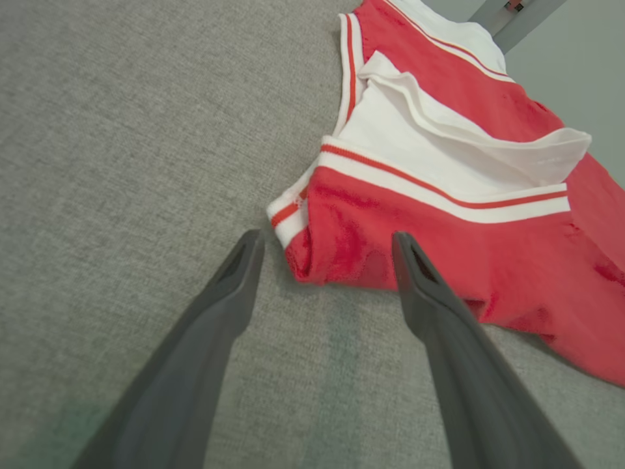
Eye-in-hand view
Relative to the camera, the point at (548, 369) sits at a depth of 159 mm.
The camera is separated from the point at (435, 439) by 121 mm.
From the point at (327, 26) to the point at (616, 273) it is 253 mm.
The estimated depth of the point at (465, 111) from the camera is 212 mm.
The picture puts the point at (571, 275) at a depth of 183 mm.
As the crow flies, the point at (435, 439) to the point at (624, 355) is 156 mm.
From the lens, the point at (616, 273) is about 203 mm away.
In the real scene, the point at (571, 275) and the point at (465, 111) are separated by 125 mm, point to point.
